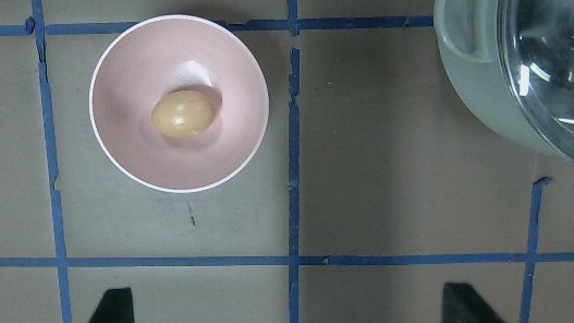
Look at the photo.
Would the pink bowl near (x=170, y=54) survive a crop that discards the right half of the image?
yes
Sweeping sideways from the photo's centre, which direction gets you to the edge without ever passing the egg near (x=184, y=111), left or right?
right
